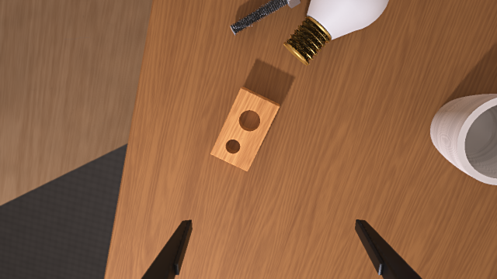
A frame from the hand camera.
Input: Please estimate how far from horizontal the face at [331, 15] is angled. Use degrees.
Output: 27 deg.
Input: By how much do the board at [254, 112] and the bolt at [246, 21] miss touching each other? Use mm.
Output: 42 mm.
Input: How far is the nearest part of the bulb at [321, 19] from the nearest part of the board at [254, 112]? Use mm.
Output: 38 mm.
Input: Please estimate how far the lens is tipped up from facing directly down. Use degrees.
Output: 13 deg.
